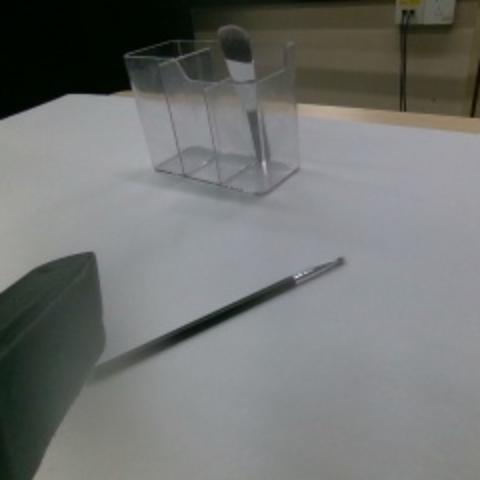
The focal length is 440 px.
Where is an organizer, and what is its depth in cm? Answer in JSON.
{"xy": [207, 149], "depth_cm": 33.8}
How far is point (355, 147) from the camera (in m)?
0.394
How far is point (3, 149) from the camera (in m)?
0.490
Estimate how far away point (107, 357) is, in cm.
21.5
